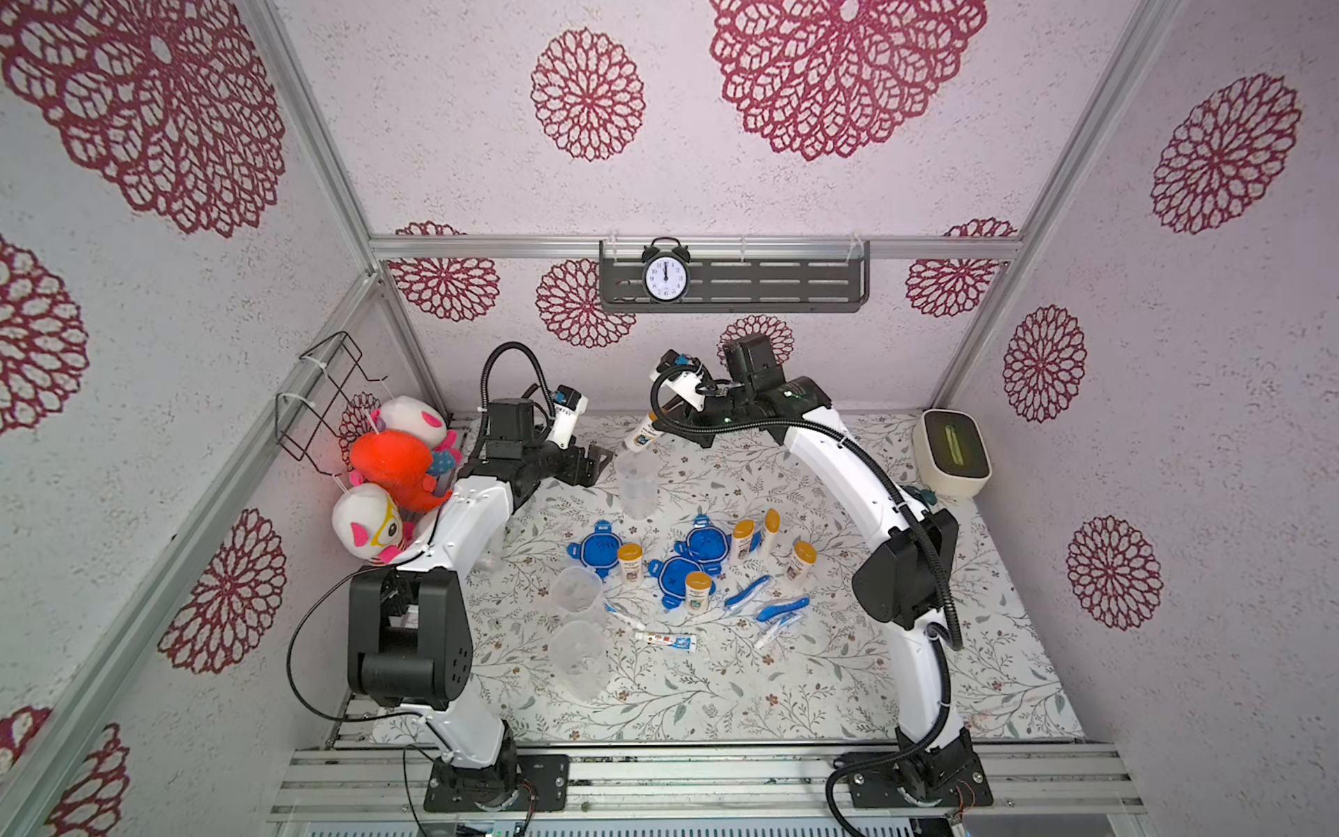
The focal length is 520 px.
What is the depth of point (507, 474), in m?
0.646
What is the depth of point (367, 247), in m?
0.927
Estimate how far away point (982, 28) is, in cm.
72.4
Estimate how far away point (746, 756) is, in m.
0.786
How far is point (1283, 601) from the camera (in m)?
0.575
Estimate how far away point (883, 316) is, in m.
1.090
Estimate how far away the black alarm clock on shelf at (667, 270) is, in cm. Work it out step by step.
Edge pixels: (667, 236), (667, 303)
True size ≈ 12.5 cm
Size in pixels = 303 − 236 = 67 px
Depth = focal length × true size ÷ size in pixels = 520 × 12.5 ÷ 67 = 97.0 cm
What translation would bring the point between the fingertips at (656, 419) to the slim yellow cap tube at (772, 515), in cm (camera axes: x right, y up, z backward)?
20.4, -16.4, -7.2
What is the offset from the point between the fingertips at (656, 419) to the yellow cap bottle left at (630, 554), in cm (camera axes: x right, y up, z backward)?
-4.4, -22.4, -2.2
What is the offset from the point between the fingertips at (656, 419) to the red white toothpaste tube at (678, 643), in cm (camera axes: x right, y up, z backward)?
3.6, -37.6, -2.9
